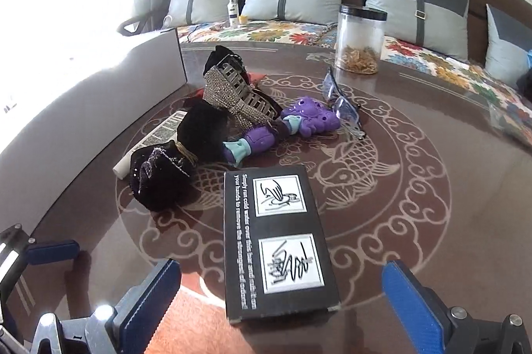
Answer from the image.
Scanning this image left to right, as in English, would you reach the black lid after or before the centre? After
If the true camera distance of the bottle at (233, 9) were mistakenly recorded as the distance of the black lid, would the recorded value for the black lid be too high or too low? Too high
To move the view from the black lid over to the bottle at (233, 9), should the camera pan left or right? Left
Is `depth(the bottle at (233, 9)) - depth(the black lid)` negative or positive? Positive
